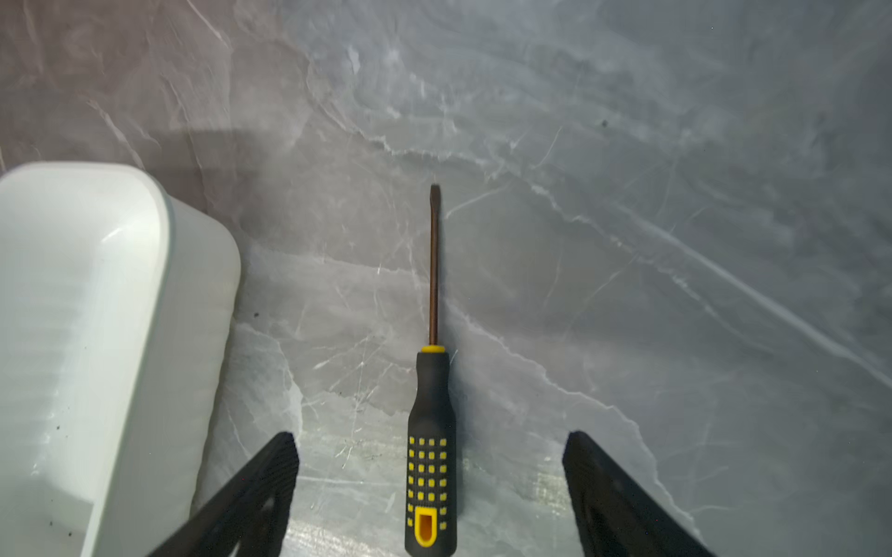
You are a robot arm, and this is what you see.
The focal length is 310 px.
Q1. To tow the white bin seen at (119, 268) further from the centre of the photo, which side of it should the rope be tied to, right or left? Return JSON.
A1. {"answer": "left"}

Q2. If the image were cropped to keep only x < width / 2, would the part of the white bin seen at (119, 268) be cut out? Return JSON.
A2. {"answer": "no"}

